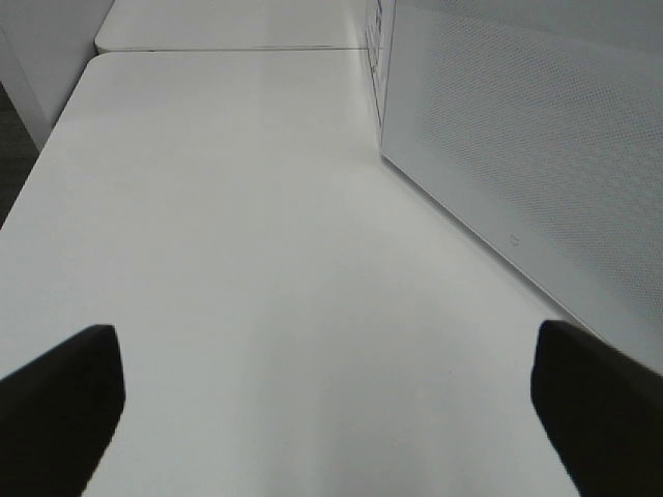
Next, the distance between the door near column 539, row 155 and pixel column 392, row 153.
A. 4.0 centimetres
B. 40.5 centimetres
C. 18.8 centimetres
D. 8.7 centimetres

C

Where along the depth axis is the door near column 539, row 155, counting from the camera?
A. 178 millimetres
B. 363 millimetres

B

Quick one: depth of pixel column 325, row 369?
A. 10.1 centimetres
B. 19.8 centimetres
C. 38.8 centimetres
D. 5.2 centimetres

C

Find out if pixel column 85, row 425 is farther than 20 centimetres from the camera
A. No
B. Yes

A

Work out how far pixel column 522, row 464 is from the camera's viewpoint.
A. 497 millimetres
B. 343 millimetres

B

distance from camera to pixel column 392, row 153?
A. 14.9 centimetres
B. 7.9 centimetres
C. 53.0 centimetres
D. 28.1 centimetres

C

